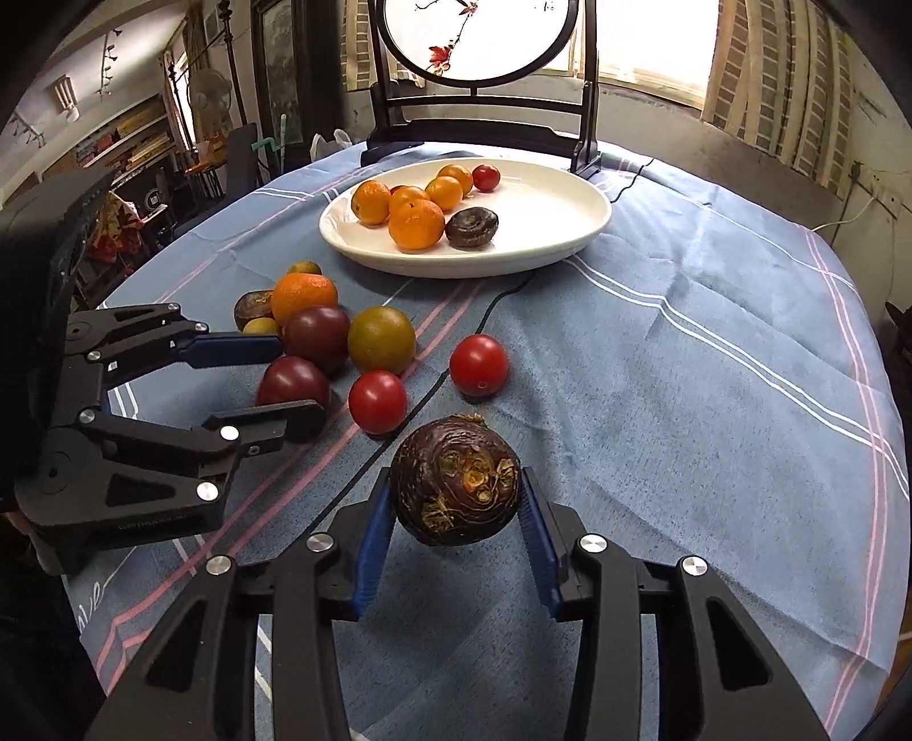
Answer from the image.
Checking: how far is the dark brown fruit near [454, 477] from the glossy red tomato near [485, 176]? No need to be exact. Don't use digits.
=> Thirty-four centimetres
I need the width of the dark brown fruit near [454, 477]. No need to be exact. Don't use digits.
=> Four centimetres
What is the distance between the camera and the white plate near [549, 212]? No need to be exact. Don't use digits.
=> Twenty-nine centimetres
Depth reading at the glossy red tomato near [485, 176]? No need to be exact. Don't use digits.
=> Thirty-two centimetres
